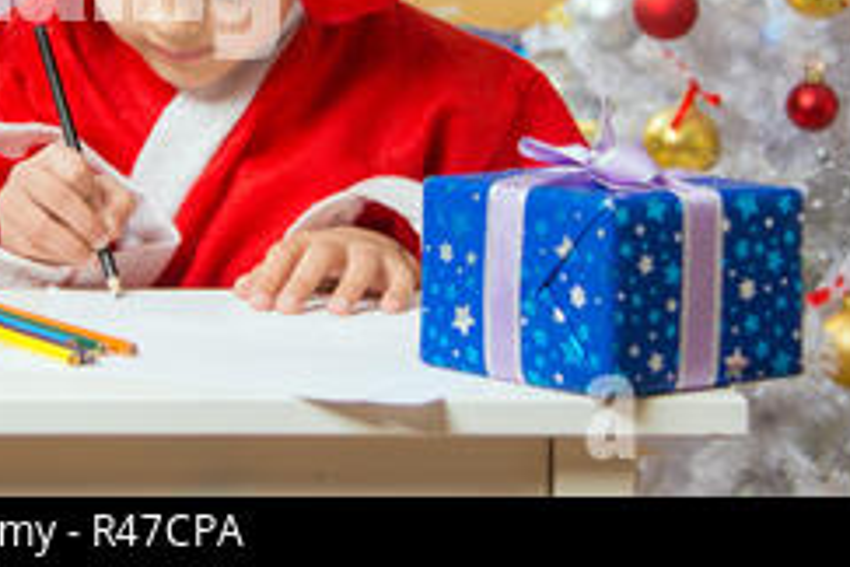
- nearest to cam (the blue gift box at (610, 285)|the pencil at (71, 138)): blue gift box
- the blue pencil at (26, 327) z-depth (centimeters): 127.1
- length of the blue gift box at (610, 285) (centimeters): 17.1
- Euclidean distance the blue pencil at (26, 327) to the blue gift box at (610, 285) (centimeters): 28.4
